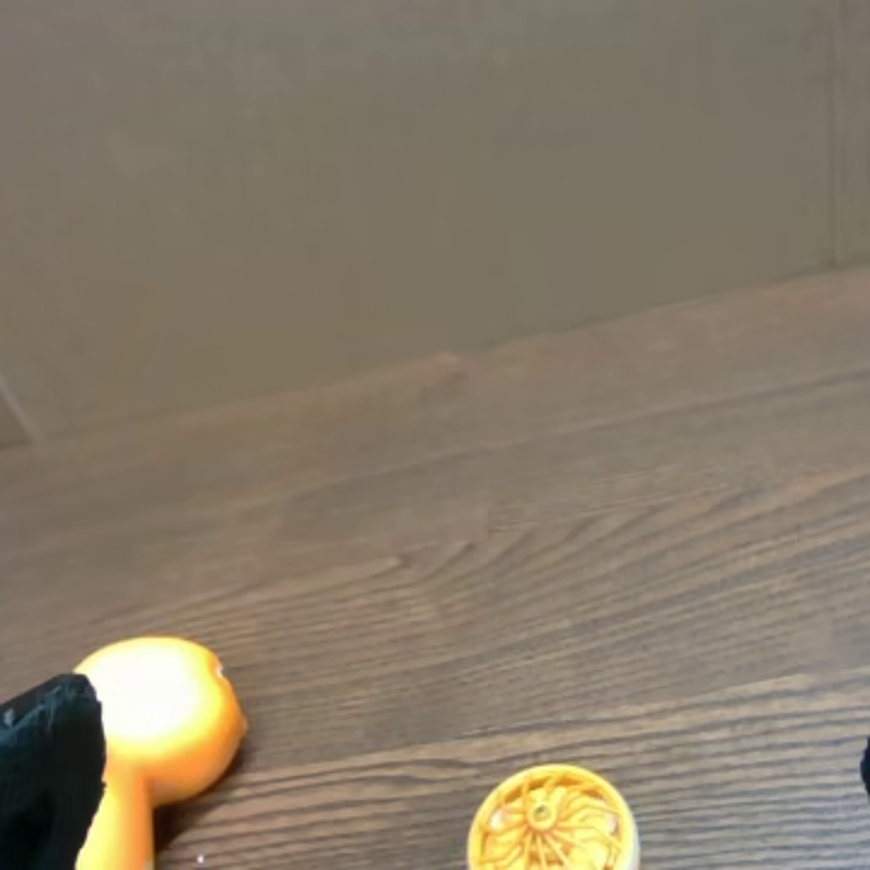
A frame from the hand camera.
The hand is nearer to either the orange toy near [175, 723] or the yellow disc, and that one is the yellow disc.
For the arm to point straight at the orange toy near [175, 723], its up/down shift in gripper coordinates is 14.3 cm down.
